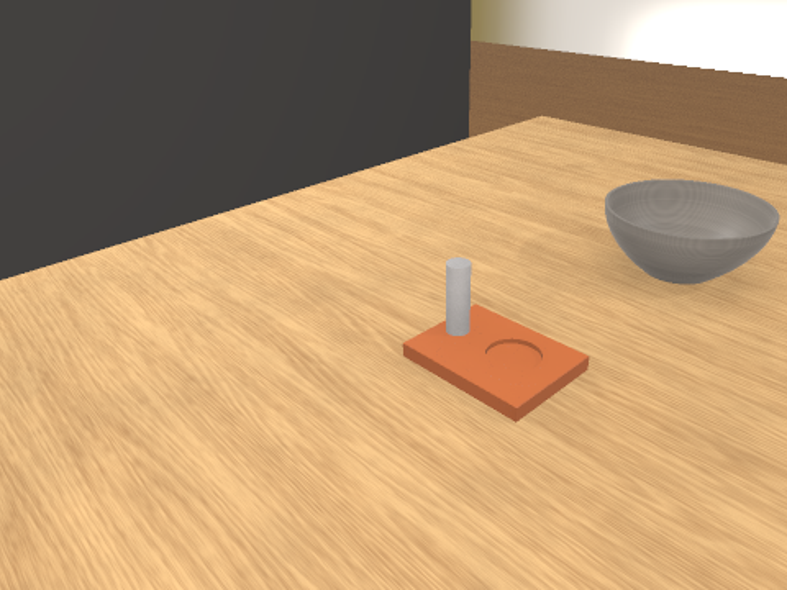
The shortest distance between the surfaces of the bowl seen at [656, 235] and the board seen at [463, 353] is 11.0 cm.
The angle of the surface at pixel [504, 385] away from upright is 90°.
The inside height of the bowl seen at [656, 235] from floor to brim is 4.8 cm.
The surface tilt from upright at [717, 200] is 17°.
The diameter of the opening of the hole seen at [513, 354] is 3.5 cm.
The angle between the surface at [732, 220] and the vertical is 29°.
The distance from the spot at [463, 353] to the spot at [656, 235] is 16.5 cm.
